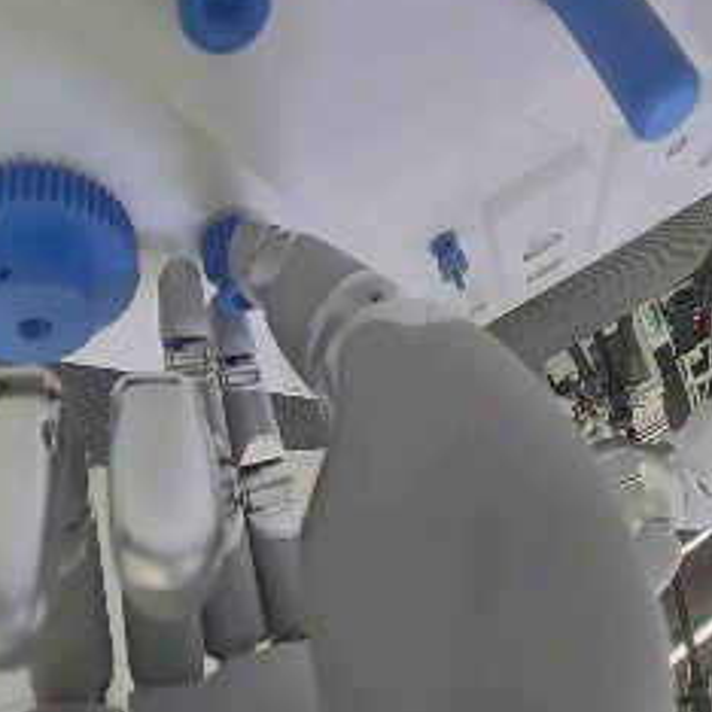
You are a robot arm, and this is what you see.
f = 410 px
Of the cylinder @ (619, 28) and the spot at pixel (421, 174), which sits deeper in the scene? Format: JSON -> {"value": "spot at pixel (421, 174)"}
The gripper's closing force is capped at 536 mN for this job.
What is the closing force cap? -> 536 mN
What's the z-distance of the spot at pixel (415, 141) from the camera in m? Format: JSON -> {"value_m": 0.113}
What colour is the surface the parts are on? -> White or light grey
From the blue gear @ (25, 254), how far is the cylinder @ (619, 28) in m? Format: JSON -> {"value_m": 0.133}
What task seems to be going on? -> Handling a small toothed part
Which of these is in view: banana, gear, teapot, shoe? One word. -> Gear
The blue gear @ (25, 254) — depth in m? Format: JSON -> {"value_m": 0.079}
